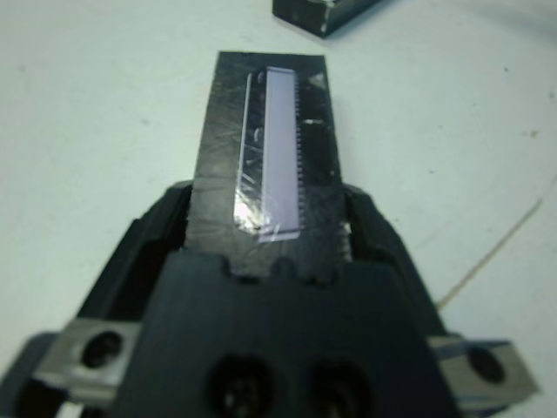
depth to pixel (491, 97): 14.9 cm
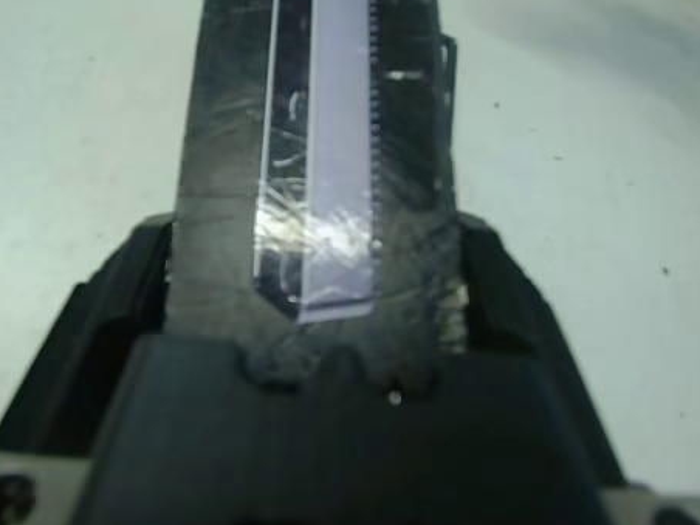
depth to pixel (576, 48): 22.2 cm
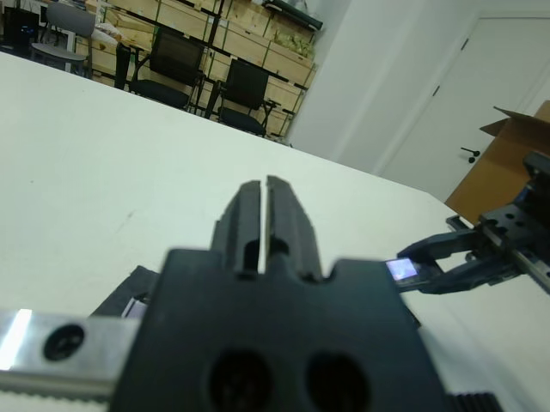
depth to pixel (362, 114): 306.3 cm
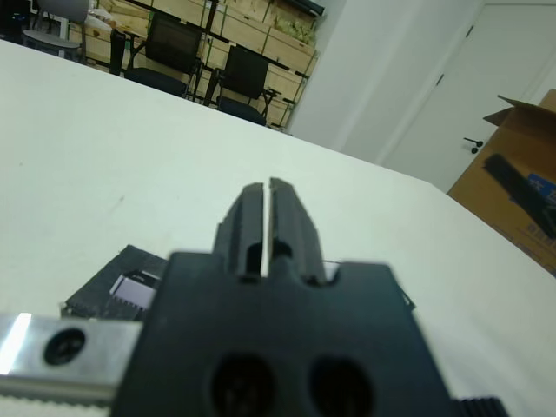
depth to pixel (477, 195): 168.7 cm
